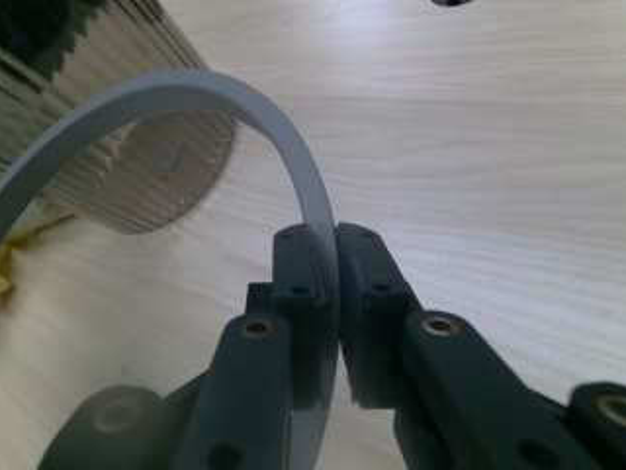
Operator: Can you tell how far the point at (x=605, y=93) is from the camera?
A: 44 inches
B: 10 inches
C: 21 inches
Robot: B: 10 inches
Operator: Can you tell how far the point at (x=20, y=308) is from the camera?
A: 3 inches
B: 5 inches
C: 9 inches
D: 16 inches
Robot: D: 16 inches
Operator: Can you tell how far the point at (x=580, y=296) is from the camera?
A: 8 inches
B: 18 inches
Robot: A: 8 inches
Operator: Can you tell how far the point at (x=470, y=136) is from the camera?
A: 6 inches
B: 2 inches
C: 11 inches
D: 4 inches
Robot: C: 11 inches
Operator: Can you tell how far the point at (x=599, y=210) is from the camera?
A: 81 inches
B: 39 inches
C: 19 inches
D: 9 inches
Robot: D: 9 inches
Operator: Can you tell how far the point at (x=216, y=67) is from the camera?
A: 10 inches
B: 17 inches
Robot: B: 17 inches
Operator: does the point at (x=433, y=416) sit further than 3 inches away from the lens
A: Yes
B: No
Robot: B: No
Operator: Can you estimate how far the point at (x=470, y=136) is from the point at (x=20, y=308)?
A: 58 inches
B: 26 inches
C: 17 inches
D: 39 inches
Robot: C: 17 inches
